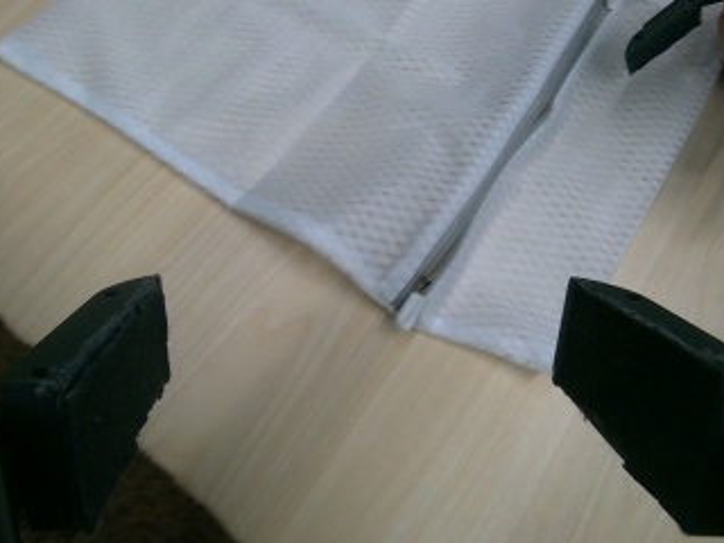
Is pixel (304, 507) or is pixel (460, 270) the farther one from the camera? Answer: pixel (460, 270)
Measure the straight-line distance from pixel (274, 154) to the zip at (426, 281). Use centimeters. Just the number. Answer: 11.1
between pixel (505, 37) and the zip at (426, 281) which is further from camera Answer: pixel (505, 37)
